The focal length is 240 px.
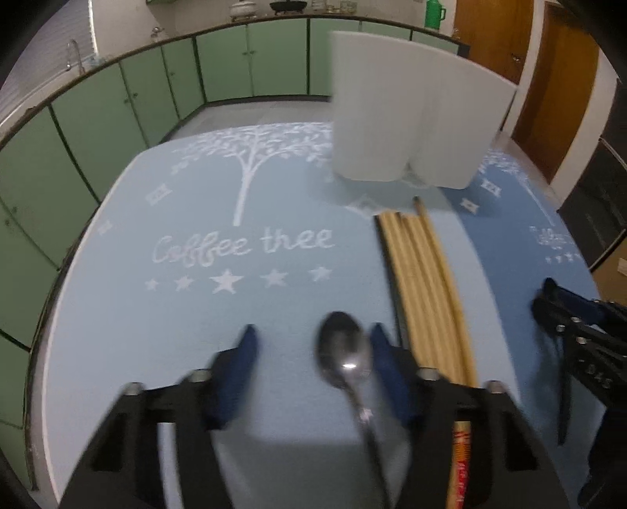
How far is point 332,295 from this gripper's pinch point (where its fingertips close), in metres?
0.022

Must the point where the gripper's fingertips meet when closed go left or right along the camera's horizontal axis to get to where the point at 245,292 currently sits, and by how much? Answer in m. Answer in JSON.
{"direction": "left", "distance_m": 0.039}

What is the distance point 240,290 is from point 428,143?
182 millimetres

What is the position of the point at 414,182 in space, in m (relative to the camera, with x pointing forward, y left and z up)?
(0.196, -0.092, 0.076)

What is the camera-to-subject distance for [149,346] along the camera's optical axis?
114 mm

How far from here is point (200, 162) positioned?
0.695 feet

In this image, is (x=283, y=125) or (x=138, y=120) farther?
(x=138, y=120)

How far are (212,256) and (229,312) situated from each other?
0.142 feet

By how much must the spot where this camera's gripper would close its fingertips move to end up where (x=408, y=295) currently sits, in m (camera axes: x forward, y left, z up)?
(0.001, -0.056, 0.018)

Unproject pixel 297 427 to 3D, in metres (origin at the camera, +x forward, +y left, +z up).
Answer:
(0.096, 0.008, -0.078)

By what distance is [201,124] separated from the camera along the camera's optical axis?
1435mm

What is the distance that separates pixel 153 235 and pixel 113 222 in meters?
0.069

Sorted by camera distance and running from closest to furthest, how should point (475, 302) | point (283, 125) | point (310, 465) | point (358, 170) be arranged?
point (310, 465) → point (475, 302) → point (358, 170) → point (283, 125)

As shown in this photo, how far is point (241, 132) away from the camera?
0.243 m

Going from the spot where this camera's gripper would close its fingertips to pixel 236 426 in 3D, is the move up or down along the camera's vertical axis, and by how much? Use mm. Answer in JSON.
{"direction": "down", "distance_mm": 44}

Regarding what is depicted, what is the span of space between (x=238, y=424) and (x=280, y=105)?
1985mm

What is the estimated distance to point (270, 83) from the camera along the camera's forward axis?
1.511m

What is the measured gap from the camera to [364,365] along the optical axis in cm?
10.7

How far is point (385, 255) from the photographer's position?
149mm

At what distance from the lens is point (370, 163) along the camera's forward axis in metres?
0.177

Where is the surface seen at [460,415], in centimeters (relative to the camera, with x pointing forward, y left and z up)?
(6.1, -5.2, -5.3)

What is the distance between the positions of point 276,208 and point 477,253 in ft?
0.519

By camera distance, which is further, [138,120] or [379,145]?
[138,120]

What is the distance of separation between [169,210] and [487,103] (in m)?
0.270

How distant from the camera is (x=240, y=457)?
3.37 inches

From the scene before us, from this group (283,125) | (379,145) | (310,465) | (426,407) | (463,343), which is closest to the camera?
(426,407)
